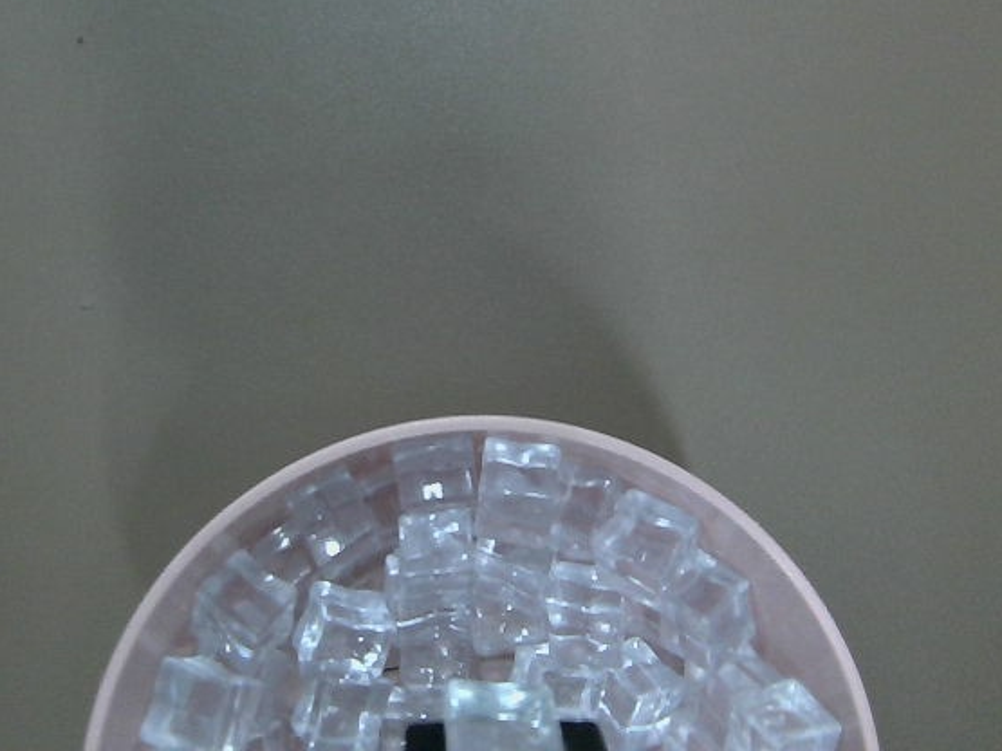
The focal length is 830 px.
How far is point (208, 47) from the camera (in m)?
0.303
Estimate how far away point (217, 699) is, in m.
0.236
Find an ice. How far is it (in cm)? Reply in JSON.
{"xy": [491, 715], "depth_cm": 13.9}
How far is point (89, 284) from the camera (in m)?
0.303
